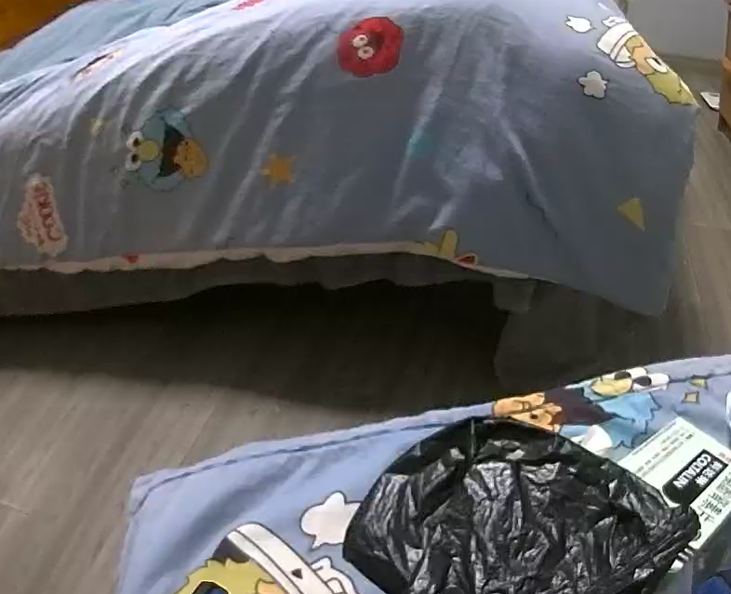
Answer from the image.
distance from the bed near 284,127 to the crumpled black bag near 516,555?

23.1 inches

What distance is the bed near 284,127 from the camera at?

26.8 inches

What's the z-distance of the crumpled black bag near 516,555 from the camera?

8.4 inches

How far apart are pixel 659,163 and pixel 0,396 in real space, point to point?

47.9 inches

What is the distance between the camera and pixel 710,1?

91.9 inches

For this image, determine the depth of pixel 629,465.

11.3 inches

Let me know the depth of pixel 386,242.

26.7 inches

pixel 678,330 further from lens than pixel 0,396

no

